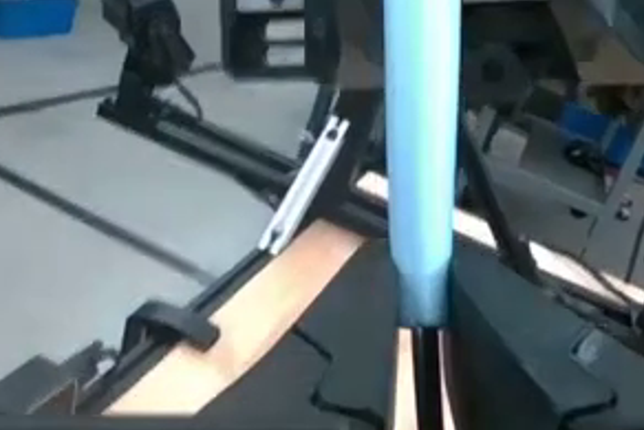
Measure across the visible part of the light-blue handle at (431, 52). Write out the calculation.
True span ≈ 1.0 cm
Edges: (385, 55), (460, 51)
Span in the image = √((460 − 385)² + (55 − 51)²) = 75 px
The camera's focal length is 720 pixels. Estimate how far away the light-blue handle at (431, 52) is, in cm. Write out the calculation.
Depth = focal length × true span ÷ span in the image = 720 × 1.0 ÷ 75 = 9.6 cm
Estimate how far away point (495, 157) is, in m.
2.89
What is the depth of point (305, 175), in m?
0.68
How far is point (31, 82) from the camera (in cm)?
304.9
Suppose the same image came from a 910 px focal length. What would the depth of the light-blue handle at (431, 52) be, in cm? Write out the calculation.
Depth = focal length × true span ÷ span in the image = 910 × 1.0 ÷ 75 = 12.1 cm
